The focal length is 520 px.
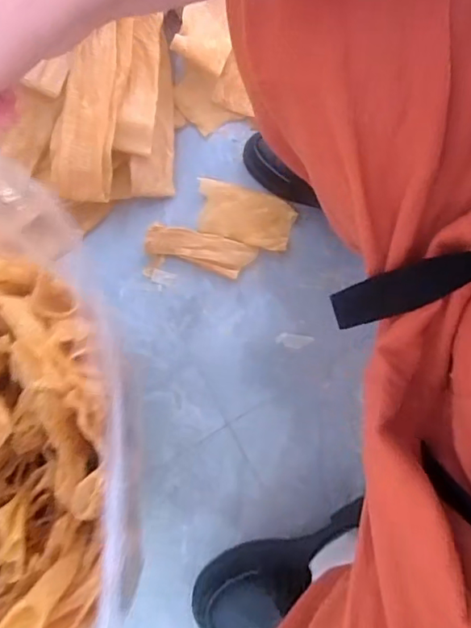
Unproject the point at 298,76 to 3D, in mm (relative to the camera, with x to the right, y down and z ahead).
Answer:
(39, -149, 305)

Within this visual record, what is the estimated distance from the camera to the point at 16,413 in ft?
1.24

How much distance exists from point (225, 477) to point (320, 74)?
20.24 inches

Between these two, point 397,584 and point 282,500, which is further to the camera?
point 282,500

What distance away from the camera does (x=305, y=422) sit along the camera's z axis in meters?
0.69

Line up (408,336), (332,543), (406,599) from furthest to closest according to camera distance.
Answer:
(332,543), (408,336), (406,599)

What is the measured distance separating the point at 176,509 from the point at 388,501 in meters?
0.38

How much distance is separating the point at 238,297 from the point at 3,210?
321 mm

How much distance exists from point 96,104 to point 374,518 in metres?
0.56

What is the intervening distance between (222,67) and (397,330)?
484mm

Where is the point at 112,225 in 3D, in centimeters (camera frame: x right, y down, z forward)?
(-16.8, -12.4, 70.9)

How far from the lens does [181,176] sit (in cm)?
71.3

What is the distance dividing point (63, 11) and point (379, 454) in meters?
0.31

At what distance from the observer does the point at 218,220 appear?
0.70 meters

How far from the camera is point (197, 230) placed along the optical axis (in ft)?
2.29

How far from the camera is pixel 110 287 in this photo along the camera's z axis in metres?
0.70

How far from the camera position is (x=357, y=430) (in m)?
0.68

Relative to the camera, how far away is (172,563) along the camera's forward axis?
26.26 inches

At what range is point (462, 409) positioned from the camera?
355mm

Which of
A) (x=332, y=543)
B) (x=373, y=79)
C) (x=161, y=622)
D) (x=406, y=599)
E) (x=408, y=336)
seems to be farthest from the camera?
(x=161, y=622)

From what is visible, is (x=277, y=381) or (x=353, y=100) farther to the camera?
(x=277, y=381)

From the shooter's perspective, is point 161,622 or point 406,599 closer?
point 406,599

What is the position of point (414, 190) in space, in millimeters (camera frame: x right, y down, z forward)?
(118, -82, 333)
